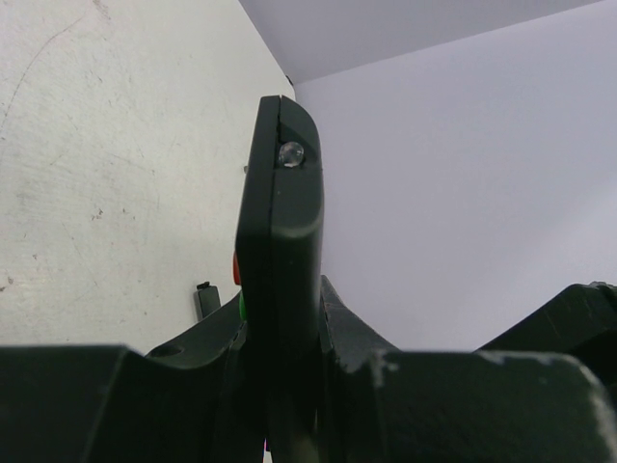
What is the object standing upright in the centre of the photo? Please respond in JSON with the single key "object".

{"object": "black remote control"}

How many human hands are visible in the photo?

There are no human hands visible in the photo.

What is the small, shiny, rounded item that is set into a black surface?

It appears to be a small clear LED bulb.

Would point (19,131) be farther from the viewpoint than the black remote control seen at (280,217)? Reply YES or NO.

YES.

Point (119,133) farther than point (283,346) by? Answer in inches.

8.5 inches.

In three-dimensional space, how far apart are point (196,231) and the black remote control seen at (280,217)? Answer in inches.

13.1 inches.

